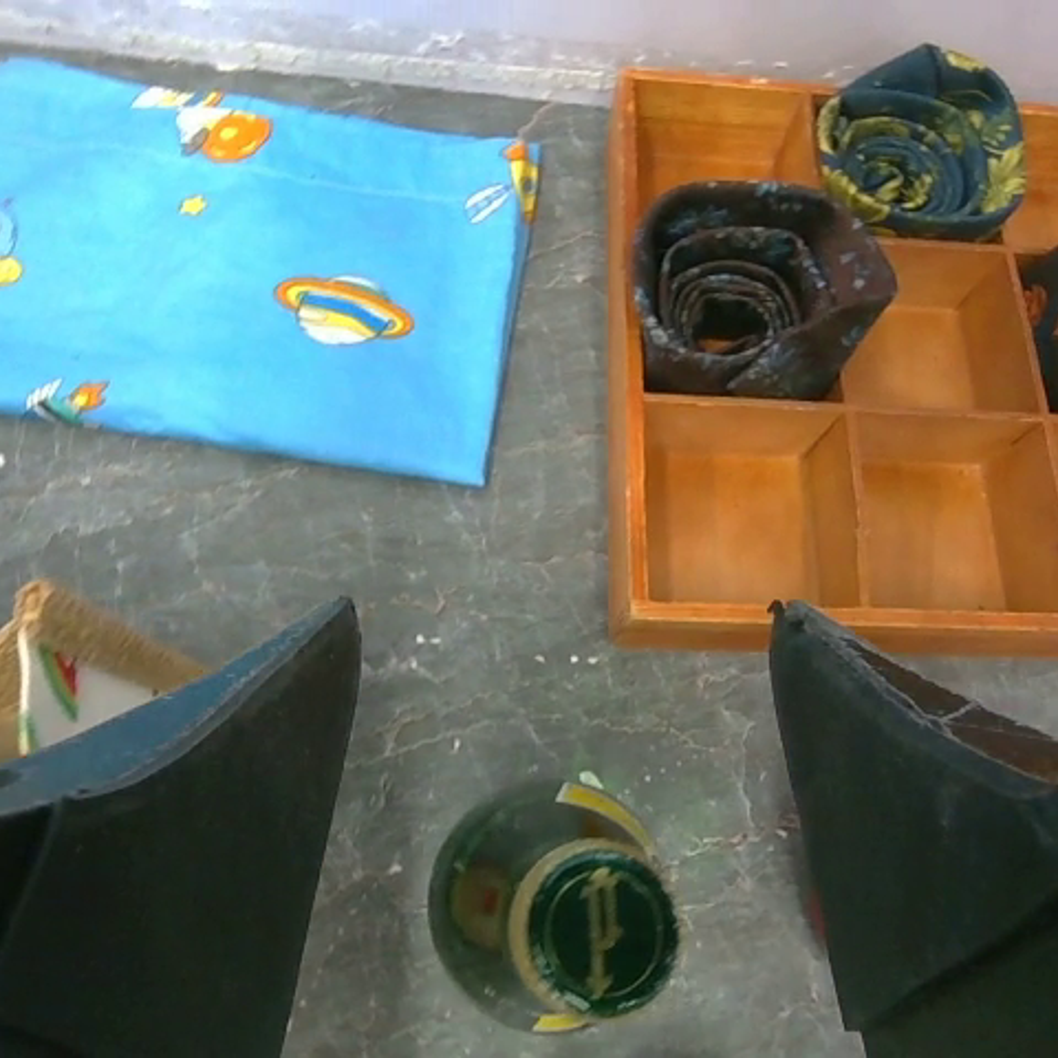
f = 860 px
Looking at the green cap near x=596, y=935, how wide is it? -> 2.7cm
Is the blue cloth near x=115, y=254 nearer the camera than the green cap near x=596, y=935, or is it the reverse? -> the green cap
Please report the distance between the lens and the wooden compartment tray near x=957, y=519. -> 37.5cm
